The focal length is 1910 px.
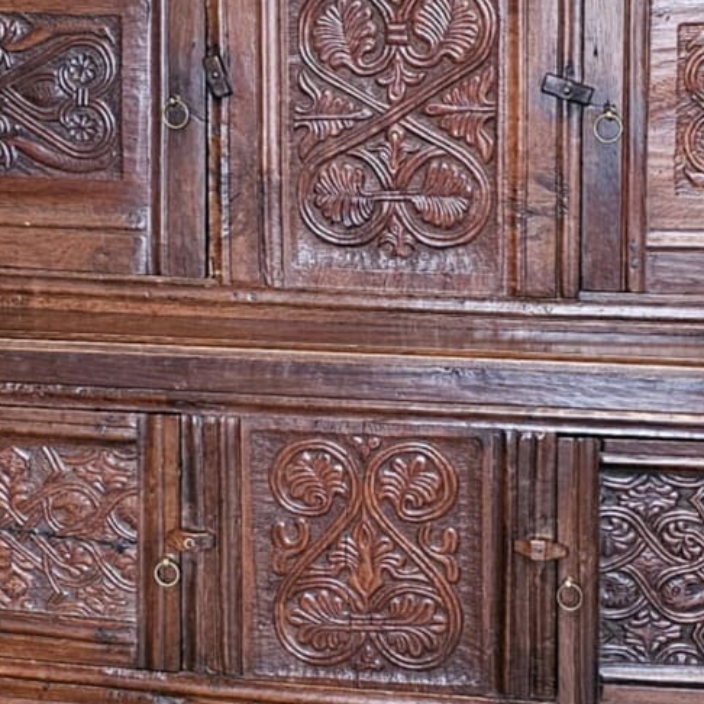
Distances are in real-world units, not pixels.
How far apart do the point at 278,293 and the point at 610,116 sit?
0.48 meters

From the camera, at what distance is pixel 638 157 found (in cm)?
234

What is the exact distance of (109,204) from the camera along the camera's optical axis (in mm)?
2511

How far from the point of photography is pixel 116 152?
2503 millimetres

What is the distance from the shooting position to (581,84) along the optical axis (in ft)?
7.66

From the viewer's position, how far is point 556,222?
2362mm

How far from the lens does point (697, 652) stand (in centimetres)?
221

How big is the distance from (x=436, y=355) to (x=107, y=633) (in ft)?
1.82

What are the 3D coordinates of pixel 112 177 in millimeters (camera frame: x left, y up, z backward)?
(308, 224, -2509)

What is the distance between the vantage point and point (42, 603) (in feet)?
7.85

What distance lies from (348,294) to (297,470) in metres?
0.27

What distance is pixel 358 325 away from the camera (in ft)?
7.91

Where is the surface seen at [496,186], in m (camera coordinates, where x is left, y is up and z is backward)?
(-0.18, 0.20, -2.38)

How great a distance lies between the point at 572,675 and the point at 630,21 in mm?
789

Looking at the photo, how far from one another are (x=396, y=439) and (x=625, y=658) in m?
0.37

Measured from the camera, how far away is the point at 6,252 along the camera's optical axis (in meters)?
2.55

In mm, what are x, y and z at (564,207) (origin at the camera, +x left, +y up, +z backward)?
(-261, 177, -2358)

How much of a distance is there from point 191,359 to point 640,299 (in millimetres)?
553
